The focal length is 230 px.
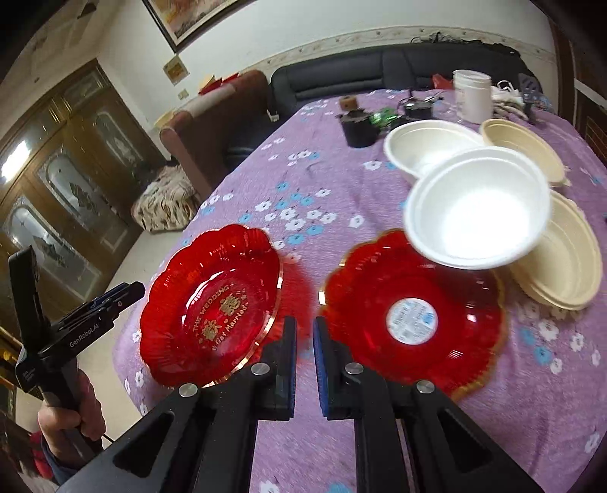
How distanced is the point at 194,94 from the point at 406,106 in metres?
2.462

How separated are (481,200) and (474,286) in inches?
3.02

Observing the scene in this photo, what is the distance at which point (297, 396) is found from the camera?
0.180m

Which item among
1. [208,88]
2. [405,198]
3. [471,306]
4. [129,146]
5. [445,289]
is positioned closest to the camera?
[471,306]

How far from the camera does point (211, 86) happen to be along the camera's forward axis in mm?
1160

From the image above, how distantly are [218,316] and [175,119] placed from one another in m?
1.318

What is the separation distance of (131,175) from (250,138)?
2.328 metres

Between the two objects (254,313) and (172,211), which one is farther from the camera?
(172,211)

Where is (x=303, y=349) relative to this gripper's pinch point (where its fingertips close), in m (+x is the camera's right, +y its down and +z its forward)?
(0.002, 0.045, 0.079)

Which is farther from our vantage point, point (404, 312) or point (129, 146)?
point (129, 146)

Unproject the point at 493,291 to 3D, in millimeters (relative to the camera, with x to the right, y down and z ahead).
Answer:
(162, 24, 144)

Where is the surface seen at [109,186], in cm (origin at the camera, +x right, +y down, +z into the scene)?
(-248.7, -99.5, 217.7)

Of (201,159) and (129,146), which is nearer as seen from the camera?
(201,159)

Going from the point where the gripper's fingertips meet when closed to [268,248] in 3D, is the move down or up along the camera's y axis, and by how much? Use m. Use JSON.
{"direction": "up", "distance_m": 0.051}

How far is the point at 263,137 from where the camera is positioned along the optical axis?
1.299 m

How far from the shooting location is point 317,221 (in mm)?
303

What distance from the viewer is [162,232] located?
2308 millimetres

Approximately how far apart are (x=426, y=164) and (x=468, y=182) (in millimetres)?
135

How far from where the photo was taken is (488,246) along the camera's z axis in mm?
137

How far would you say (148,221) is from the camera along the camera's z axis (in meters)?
2.146

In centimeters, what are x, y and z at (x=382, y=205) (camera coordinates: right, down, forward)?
(10.6, -7.1, 27.7)

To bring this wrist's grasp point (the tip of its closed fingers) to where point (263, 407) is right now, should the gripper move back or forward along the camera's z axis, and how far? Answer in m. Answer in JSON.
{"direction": "back", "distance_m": 0.064}

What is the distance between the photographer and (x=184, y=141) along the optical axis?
3.602ft

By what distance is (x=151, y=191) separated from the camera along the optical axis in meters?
2.074

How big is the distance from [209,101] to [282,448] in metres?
1.634

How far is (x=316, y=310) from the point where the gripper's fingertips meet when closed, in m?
0.101

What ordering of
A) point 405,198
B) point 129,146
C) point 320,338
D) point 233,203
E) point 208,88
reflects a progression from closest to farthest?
point 320,338, point 405,198, point 233,203, point 208,88, point 129,146
